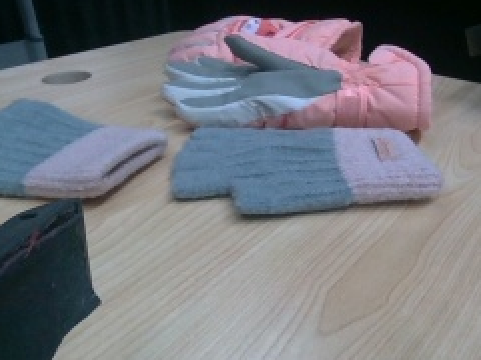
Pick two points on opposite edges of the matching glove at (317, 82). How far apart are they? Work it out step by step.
True size ≈ 20.2 cm
Opposite edges: (170, 79), (430, 85)
Apparent size = √((430 − 170)² + (85 − 79)²) = 260 px
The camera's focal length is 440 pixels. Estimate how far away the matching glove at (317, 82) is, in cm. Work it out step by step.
Depth = focal length × true size / apparent size = 440 × 20.2 / 260 = 34.2 cm
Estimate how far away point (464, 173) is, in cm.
27.7
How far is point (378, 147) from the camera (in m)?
0.275
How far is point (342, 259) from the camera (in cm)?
20.5
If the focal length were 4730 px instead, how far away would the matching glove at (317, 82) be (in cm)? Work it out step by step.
Depth = focal length × true size / apparent size = 4730 × 20.2 / 260 = 367.5 cm
